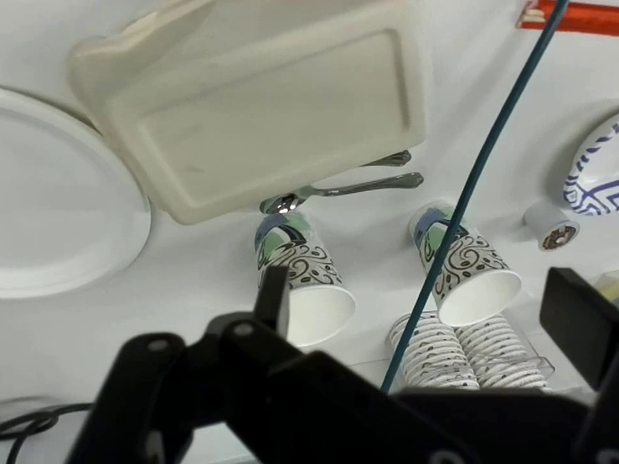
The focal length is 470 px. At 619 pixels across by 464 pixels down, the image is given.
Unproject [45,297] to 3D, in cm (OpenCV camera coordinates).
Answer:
(-25.8, 6.4, 47.3)

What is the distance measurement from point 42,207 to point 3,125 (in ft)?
0.256

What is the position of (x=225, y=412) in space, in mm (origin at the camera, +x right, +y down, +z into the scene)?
(-20, 44, 117)

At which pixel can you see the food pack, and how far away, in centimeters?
(276,122), 29.9 centimeters

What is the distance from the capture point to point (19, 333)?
50.2cm

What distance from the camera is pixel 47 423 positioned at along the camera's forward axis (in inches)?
24.44

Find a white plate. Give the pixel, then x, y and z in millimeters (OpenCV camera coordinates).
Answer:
[19, 193], at (-227, -30, 379)

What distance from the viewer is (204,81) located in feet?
0.893

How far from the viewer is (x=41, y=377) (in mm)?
570

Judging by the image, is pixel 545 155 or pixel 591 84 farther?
pixel 545 155

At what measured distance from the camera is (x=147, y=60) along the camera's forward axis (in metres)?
0.269

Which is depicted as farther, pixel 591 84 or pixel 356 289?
pixel 356 289

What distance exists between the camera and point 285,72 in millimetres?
279

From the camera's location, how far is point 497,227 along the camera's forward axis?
0.564m

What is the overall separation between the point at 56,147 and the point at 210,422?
0.310m

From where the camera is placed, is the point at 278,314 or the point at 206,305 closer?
the point at 278,314

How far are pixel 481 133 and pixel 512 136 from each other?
0.037 m

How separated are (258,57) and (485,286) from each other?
297 millimetres

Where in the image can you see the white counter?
[200, 315]

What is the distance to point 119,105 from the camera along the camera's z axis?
273mm
